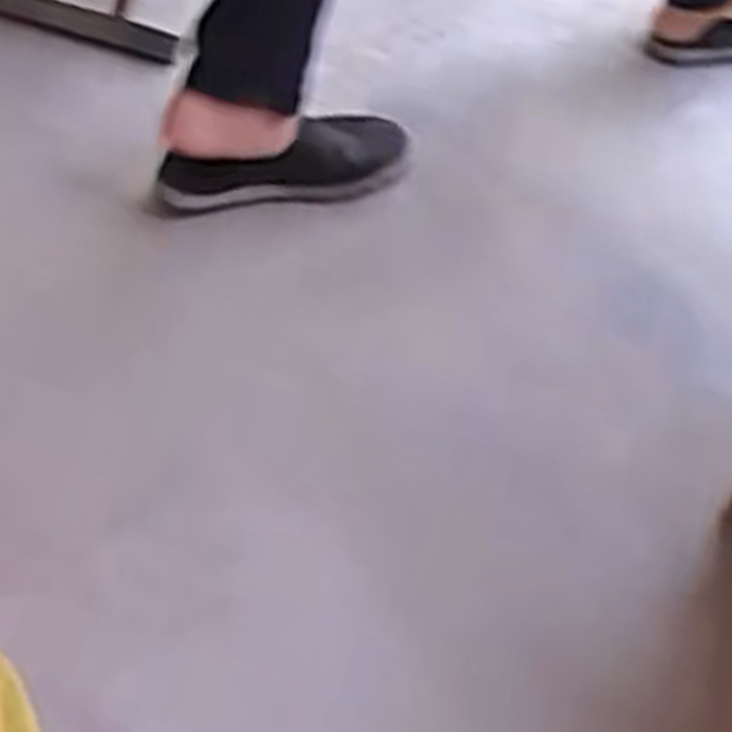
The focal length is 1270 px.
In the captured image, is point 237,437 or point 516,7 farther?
point 516,7

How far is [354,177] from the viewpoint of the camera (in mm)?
1201

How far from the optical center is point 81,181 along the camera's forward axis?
48.85 inches

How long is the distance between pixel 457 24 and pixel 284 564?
2.263 ft

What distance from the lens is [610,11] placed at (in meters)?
1.432

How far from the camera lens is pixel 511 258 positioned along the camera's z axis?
3.948 feet

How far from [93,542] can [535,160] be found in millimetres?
584

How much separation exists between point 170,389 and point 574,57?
1.914 feet

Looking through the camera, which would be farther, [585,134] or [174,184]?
[585,134]

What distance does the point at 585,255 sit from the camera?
1200mm

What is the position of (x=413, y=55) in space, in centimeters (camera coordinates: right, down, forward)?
(5.1, -33.4, 136.1)

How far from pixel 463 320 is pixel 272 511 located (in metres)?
0.261

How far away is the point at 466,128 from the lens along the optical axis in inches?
50.96

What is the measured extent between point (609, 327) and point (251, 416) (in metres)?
0.329

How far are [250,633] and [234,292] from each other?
0.346m

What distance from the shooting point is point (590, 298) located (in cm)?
117.1

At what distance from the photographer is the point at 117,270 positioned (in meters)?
1.185

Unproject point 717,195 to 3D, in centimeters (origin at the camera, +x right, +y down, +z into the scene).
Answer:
(33.8, -16.5, 122.6)

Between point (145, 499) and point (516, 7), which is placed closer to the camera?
point (145, 499)

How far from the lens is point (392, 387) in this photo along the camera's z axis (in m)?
1.120

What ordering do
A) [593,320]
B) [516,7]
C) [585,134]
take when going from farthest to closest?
1. [516,7]
2. [585,134]
3. [593,320]

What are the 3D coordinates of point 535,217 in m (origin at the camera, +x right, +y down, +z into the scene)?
(0.164, -0.144, 1.231)

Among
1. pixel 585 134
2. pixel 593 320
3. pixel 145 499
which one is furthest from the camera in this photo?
pixel 585 134
